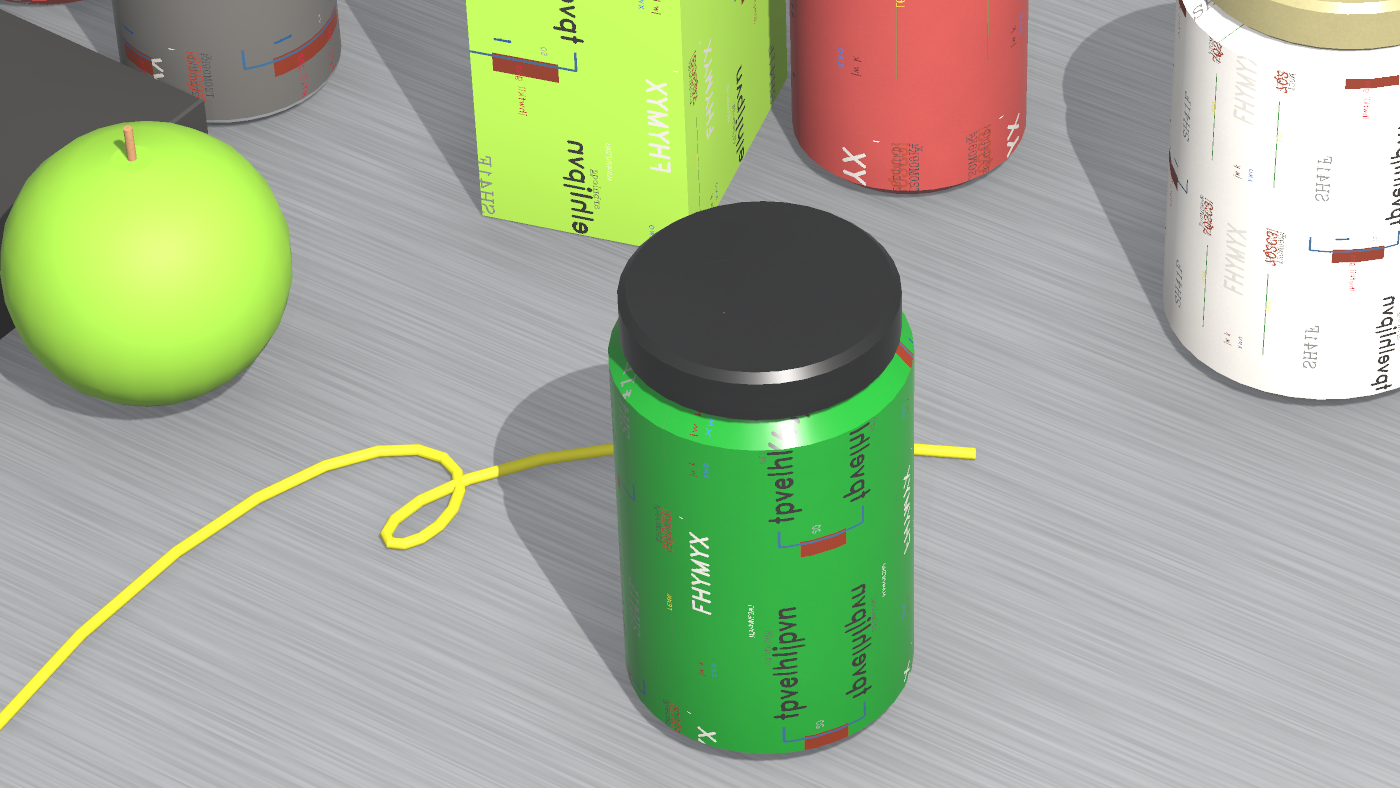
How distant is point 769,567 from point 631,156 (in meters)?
0.215

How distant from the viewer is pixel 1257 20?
1.180 m

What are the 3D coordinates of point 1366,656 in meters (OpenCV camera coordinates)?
(0.170, 0.067, 1.181)

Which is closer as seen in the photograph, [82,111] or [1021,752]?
[1021,752]

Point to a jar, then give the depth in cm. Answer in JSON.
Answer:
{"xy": [764, 476], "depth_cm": 109.2}

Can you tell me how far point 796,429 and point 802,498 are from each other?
0.065 ft

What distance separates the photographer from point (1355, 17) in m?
1.168

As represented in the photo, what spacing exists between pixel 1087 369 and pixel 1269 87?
0.117 meters

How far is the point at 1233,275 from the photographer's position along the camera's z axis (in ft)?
4.042

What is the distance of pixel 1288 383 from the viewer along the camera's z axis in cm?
124.6

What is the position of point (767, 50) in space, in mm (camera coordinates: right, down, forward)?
(20, -100, 1345)

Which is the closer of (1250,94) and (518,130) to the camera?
(1250,94)

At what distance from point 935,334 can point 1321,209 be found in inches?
5.03

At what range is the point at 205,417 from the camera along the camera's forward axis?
1.265m

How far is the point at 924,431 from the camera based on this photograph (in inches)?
49.27

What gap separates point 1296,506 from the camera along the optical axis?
1224mm

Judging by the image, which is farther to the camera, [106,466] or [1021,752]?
[106,466]

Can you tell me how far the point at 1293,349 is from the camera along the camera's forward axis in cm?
123.8
